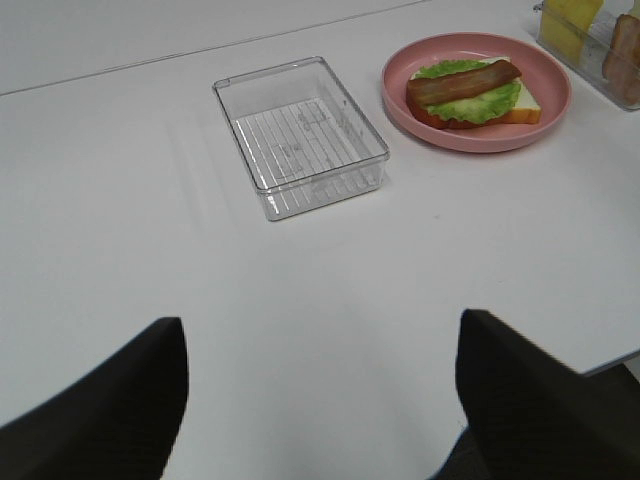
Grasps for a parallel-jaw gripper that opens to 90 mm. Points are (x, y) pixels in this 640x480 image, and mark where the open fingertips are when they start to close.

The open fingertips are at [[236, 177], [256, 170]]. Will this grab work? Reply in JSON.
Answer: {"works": true}

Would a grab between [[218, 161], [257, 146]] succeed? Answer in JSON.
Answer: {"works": true}

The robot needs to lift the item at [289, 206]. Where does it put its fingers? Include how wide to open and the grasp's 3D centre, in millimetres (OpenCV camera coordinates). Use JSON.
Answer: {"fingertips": [[227, 161], [251, 154]], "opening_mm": 25, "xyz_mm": [-83, -63, 518]}

